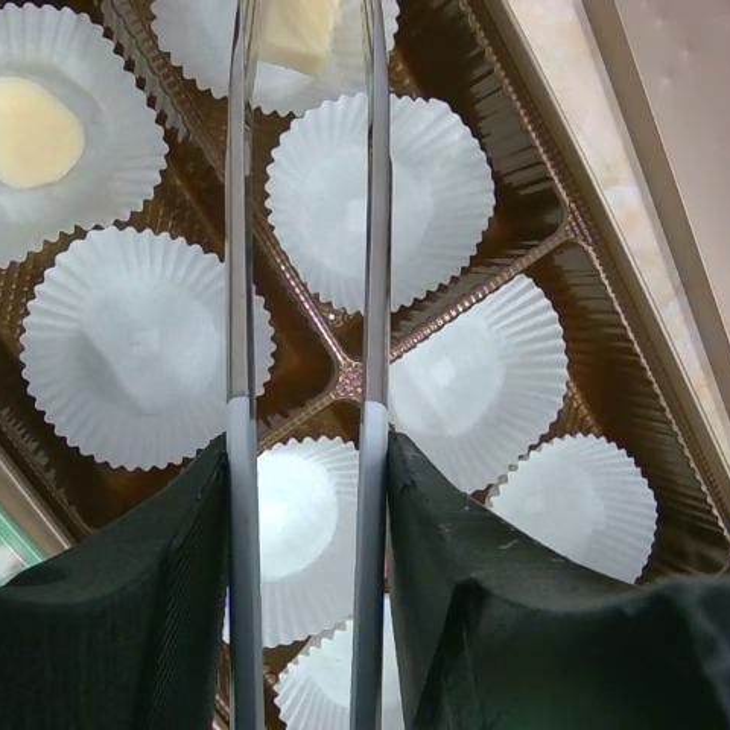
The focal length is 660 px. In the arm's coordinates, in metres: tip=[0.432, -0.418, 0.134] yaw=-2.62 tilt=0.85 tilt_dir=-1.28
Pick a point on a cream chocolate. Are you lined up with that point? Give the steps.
Cream chocolate: pixel (300, 29)
Going straight down, the gripper lands at: (258, 414)
Offset right in the picture ≈ 0.017 m
Offset up in the picture ≈ 0.131 m
Picture right, in the arm's axes = (cos(yaw), sin(yaw)) = (cos(-2.62), sin(-2.62)) = (-0.867, -0.498)
Picture up, in the arm's axes = (-sin(yaw), cos(yaw)) = (0.498, -0.867)
Move = offset right × picture right + offset up × picture up = 0.017 × (-0.867, -0.498) + 0.131 × (0.498, -0.867) = (0.050, -0.122) m
Target = tip + move = (0.432, -0.418) + (0.050, -0.122) = (0.482, -0.540) m
Distance to move = √(0.050² + (-0.122)²) = 0.132 m
Lined up (within 0.02 m)? 0.132 ≥ 0.02, so no
